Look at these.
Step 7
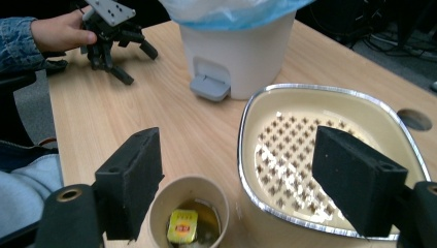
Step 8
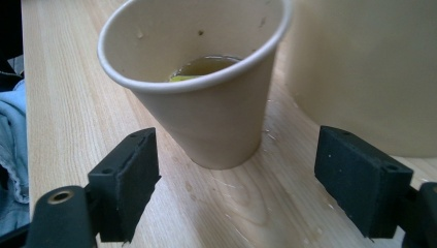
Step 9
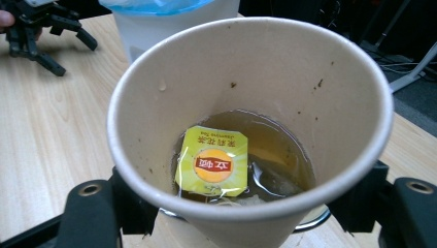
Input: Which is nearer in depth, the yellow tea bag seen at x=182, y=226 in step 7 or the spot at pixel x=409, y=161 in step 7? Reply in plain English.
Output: Looks like the spot at pixel x=409, y=161 in step 7.
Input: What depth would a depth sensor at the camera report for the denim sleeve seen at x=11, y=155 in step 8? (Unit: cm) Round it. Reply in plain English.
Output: 19 cm, roughly.
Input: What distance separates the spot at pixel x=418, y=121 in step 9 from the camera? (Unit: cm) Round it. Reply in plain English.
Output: Approximately 136 cm.
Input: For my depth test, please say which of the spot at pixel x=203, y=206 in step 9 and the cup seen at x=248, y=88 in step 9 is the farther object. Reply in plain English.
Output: My answer is the cup seen at x=248, y=88 in step 9.
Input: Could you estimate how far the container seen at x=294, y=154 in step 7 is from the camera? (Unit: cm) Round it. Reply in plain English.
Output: That's 21 cm.
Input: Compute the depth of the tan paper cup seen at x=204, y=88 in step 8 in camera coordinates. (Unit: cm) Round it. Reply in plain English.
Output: 6 cm.
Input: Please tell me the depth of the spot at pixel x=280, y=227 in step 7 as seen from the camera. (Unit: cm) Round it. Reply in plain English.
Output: Depth: 18 cm.
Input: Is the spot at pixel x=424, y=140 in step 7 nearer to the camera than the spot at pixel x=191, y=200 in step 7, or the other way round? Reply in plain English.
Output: The spot at pixel x=191, y=200 in step 7, by the look of it.
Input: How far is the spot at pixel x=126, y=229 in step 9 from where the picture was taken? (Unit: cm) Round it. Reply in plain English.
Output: Maybe 7 cm.
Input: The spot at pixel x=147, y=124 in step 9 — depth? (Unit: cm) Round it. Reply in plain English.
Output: Maybe 9 cm.
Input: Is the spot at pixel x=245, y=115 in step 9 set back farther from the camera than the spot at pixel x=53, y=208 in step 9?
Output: Nope
